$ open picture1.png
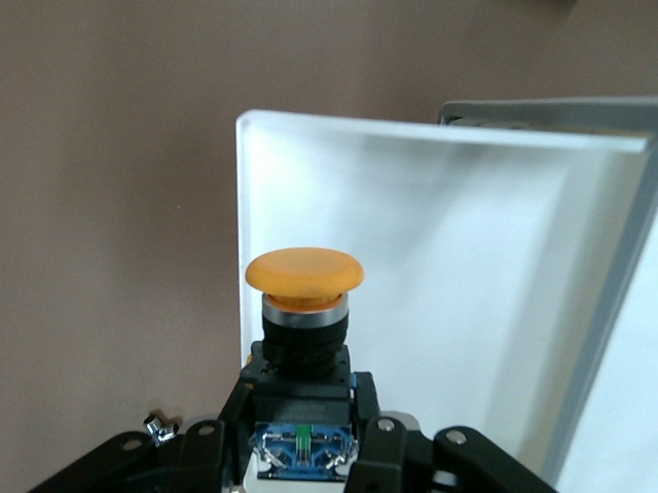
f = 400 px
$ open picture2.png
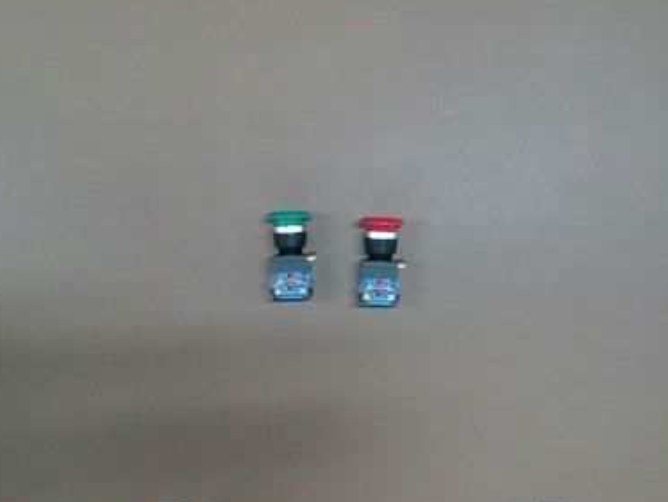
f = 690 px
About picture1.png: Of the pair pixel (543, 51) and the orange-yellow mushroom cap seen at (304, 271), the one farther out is pixel (543, 51).
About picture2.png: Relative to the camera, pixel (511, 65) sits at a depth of 61.3 centimetres.
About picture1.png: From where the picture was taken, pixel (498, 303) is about 24.1 centimetres away.
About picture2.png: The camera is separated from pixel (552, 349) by 61.8 centimetres.
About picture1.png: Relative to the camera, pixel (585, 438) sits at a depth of 22.3 centimetres.
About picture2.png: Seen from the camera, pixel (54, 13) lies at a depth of 64.3 centimetres.
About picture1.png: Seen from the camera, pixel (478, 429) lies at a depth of 27.4 centimetres.
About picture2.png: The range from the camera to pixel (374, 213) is 62.8 centimetres.
